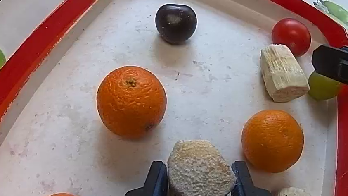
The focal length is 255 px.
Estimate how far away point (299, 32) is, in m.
0.18
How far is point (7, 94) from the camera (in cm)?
11.3
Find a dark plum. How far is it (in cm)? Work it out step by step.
Pixel: (175, 24)
Endpoints: (155, 24), (196, 24)
Apparent size = 196 - 155 = 41 px
True size ≈ 2.8 cm
Depth = focal length × true size / apparent size = 255 × 2.8 / 41 = 17.4 cm
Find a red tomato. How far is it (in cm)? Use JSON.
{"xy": [291, 36], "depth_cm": 17.8}
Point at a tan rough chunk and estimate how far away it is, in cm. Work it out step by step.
Pixel: (200, 173)
Endpoints: (168, 174), (232, 170)
Apparent size = √((232 - 168)² + (174 - 170)²) = 64 px
True size ≈ 2.8 cm
Depth = focal length × true size / apparent size = 255 × 2.8 / 64 = 11.2 cm
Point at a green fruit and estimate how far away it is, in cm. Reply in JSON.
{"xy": [324, 86], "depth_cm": 17.4}
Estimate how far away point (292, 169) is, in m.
0.15
